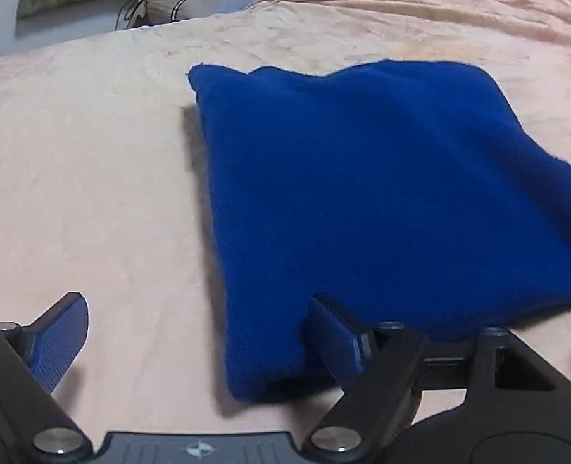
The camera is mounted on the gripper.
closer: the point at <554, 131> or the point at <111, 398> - the point at <111, 398>
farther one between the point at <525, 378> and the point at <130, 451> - the point at <525, 378>
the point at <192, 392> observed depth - 15.8 cm
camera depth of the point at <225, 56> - 48.9 cm
